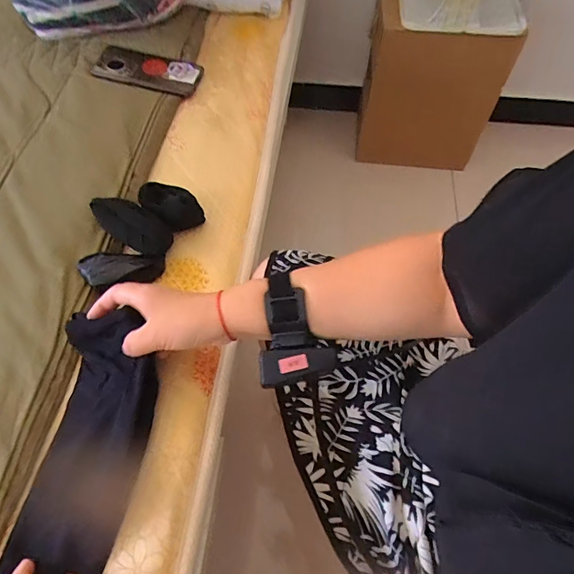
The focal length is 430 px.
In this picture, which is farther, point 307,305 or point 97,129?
point 97,129

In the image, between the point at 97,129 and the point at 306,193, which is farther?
the point at 306,193

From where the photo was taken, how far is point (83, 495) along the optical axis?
0.379m

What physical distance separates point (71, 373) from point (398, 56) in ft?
3.283

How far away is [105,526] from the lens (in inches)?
14.50

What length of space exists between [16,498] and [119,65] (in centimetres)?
62.9

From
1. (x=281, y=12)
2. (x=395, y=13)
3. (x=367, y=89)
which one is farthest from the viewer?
(x=367, y=89)

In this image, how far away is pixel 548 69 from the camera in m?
1.131

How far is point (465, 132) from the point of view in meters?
1.377

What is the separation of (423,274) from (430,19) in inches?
32.24

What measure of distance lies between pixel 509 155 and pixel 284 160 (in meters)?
0.635

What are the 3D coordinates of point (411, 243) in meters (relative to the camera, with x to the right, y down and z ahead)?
(0.102, -0.033, 0.359)

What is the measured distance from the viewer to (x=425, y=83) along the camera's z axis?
1.152 metres

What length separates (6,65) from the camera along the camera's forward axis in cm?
68.2

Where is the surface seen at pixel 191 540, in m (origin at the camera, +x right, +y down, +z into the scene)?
(-0.087, 0.233, 0.378)

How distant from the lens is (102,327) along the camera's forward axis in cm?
43.0

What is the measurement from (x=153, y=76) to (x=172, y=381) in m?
0.507

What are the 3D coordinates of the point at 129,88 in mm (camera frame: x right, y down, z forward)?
(-240, -298, 670)

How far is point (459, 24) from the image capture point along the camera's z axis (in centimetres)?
89.0

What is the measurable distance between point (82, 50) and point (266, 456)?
104.7 centimetres

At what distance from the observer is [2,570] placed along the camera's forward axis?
33.9cm

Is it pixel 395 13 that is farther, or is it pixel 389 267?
pixel 395 13

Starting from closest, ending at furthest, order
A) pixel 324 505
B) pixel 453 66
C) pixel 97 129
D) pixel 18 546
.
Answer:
pixel 18 546
pixel 324 505
pixel 97 129
pixel 453 66
